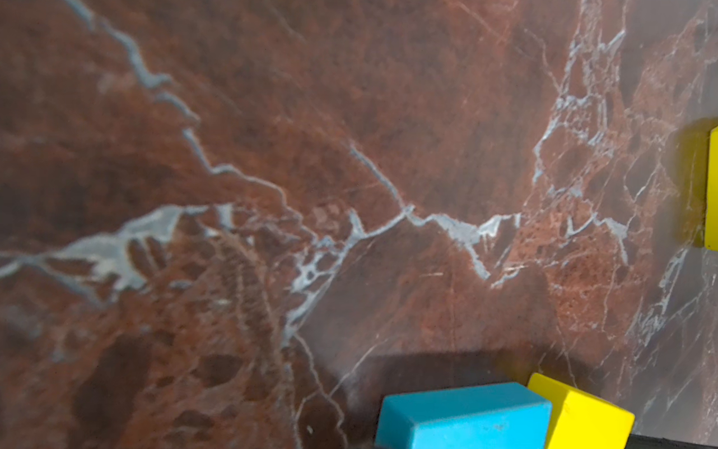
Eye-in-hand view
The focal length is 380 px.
Seen from the camera, of point (578, 110) and point (455, 271) the further one is point (578, 110).
Point (323, 230) lies at roughly 3.4in from the camera.
The estimated distance from point (455, 271) to point (578, 110) is 2.8in.
From the lens, point (265, 380) is about 3.3in away.
The photo places point (672, 306) at a depth of 7.6in.
The camera is separated from point (251, 154) by 3.1in.
